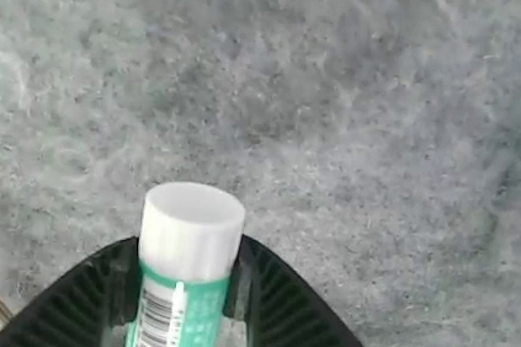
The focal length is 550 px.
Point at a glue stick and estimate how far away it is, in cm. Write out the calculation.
Position in the image: (192, 220)
Edges: (136, 318), (218, 332)
Size in pixels = √((218 − 136)² + (332 − 318)²) = 83 px
Actual size ≈ 1.8 cm
Distance from the camera = focal length × actual size / size in pixels = 550 × 1.8 / 83 = 11.9 cm
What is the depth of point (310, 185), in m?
0.149
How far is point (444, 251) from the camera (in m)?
0.151
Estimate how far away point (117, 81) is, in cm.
14.4
